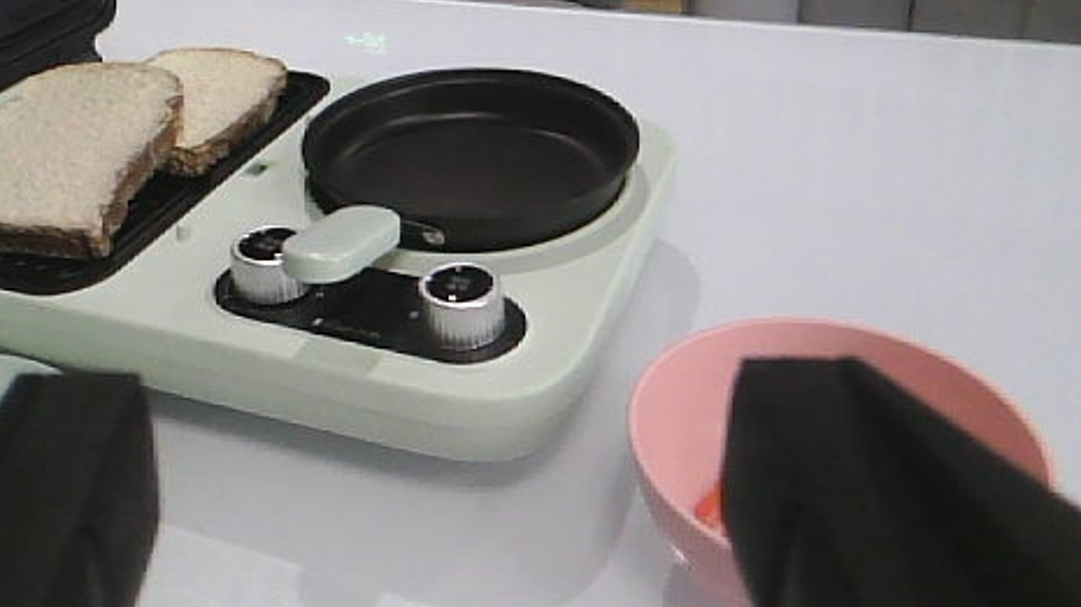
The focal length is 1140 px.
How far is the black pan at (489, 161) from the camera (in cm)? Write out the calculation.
Real span ≈ 15.6 cm
Opposite edges: (305, 159), (633, 159)
Apparent span = 633 - 305 = 328 px
Distance = focal length × real span / apparent span = 1140 × 15.6 / 328 = 54.2 cm
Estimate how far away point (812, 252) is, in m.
0.594
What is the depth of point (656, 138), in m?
0.587
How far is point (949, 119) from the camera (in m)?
0.729
